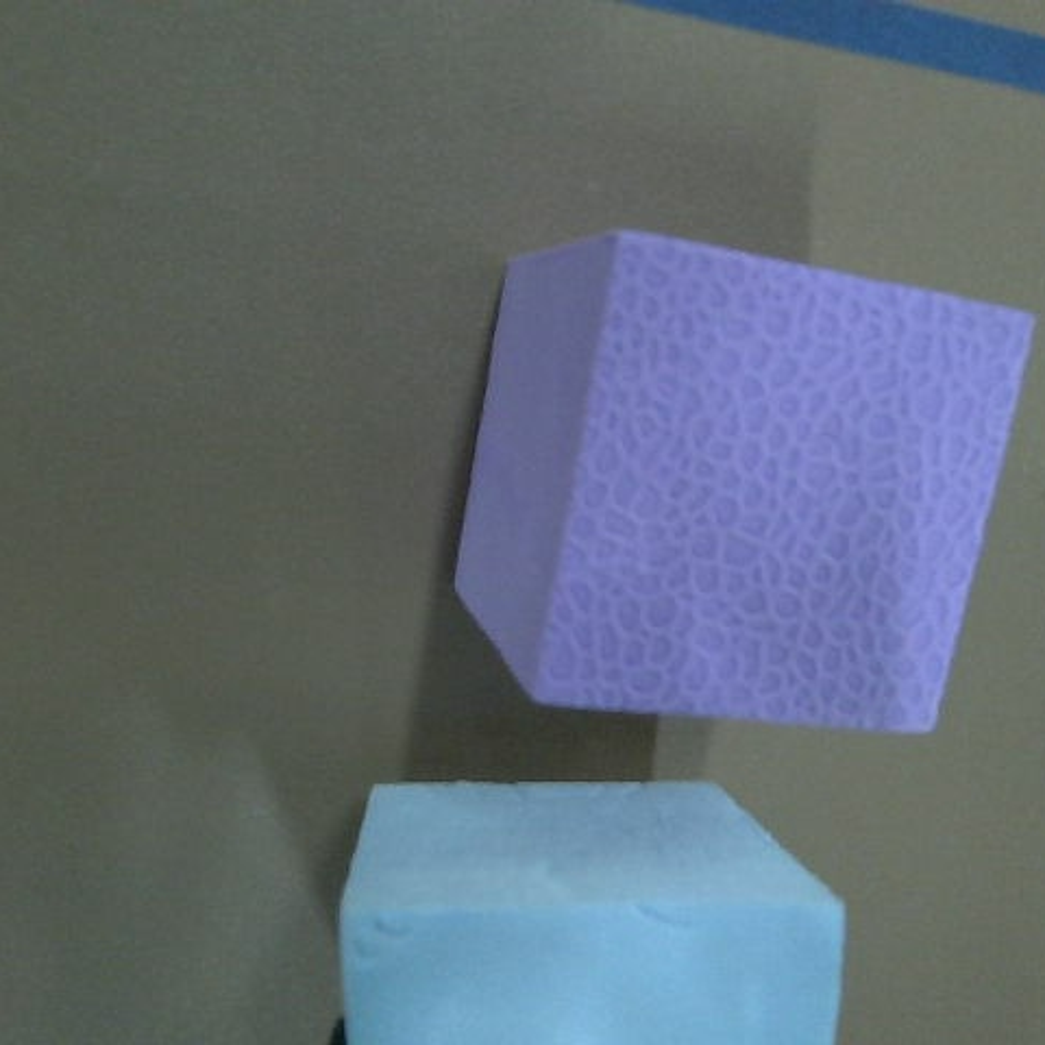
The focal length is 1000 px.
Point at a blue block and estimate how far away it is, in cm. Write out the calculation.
Pixel: (514, 913)
Edge pixels: (340, 914), (841, 914)
Span in pixels = 841 - 340 = 501 px
True span ≈ 5.9 cm
Distance from the camera = focal length * true span / span in pixels = 1000 * 5.9 / 501 = 11.8 cm
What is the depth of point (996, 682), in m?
0.219
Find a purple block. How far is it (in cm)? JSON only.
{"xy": [736, 462], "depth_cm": 12.9}
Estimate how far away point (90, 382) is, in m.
0.168
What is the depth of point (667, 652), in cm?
13.2
